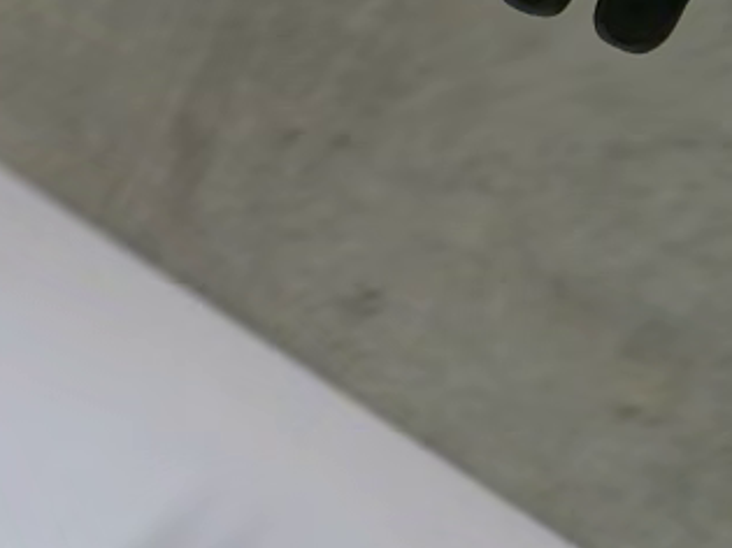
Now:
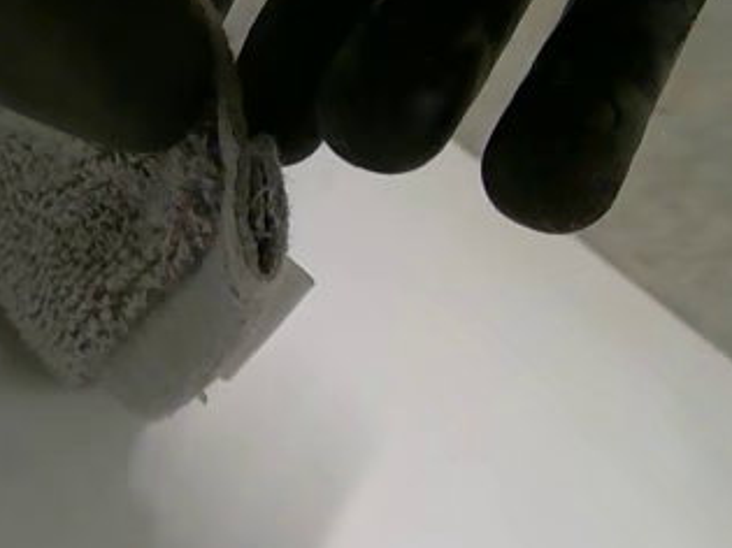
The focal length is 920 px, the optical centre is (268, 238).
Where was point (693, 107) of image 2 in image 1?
[681, 418]
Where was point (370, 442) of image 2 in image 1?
out of view
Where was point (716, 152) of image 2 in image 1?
[711, 460]
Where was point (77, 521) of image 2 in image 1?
out of view
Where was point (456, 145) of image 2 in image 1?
[448, 473]
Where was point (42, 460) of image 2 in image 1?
out of view
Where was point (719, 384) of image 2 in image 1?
out of view
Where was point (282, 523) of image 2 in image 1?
out of view
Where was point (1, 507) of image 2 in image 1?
out of view
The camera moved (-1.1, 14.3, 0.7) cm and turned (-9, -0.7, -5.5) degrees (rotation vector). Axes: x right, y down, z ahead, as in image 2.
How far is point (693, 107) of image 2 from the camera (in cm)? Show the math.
Same point in image 1: (681, 418)
Lens distortion: small
Corrected for the turn = (681, 418) rotated by (9, 0.7, 5.5) degrees = (674, 310)
Shift in y = 310 - 107 = 203 px
Pixels from centre = 310 - 238 = 72 px
Depth = (focal length · move down - pixels from centre · move ahead) / shift = (920 · 14.3 - 72 · 0.7) / 203 = (13156 - 50.4) / 203 = 13105.6 / 203 = 64.6 cm
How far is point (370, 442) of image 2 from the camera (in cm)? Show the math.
Same point in image 1: out of view, so can't triangulate
Depth ≈ 27.5 cm
